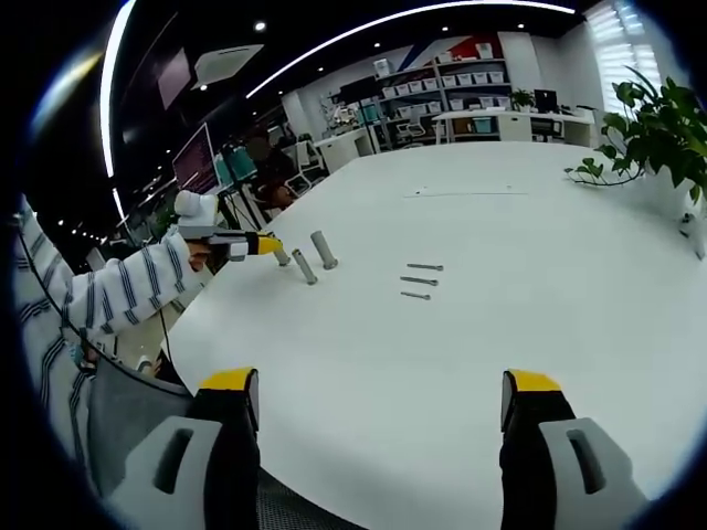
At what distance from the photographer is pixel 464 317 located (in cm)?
23.9

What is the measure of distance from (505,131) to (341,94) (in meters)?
2.617

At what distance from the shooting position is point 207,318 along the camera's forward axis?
39.4 cm

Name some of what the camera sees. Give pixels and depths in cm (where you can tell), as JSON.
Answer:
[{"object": "striped sleeve", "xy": [123, 292]}, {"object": "white table", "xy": [464, 366], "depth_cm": 19.6}]

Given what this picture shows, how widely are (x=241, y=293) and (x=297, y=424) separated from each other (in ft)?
1.044

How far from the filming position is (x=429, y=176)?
612mm

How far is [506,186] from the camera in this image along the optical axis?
1.467 ft

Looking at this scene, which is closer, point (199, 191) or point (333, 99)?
point (199, 191)

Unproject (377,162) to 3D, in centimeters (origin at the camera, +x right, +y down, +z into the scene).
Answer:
(3.4, -45.5, 91.9)

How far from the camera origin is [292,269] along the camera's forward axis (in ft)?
1.408

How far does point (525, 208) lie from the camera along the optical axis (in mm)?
361

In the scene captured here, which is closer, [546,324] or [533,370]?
[533,370]

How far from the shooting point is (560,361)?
15.5 centimetres

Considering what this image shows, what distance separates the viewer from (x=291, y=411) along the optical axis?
206mm

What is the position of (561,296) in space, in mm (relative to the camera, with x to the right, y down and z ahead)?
(226, 31, 206)

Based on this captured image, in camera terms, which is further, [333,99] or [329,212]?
[333,99]

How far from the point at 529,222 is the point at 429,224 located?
0.184m

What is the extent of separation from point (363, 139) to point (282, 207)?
216.8 centimetres
